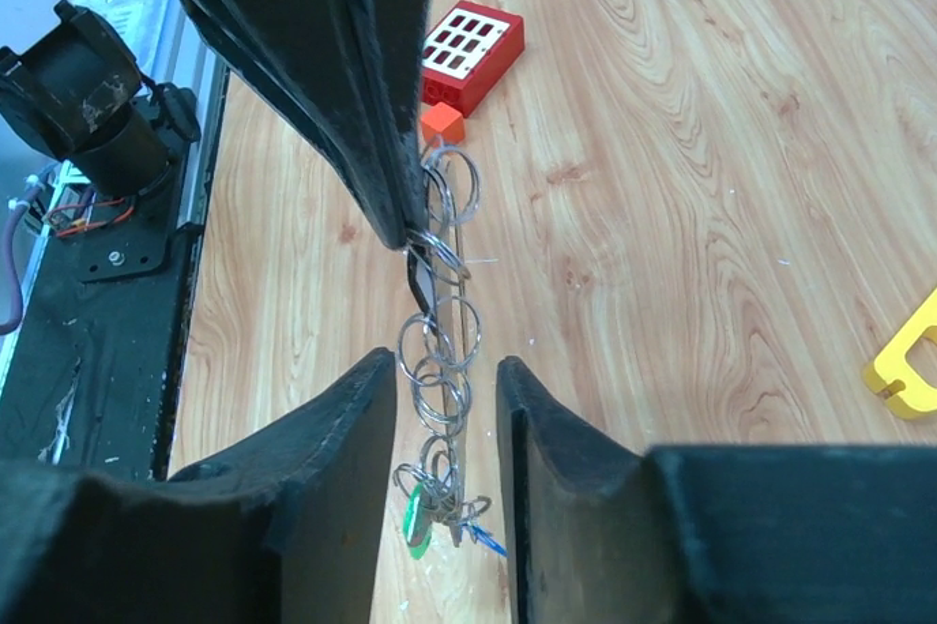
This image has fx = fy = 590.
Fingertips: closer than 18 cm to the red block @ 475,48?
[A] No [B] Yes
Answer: A
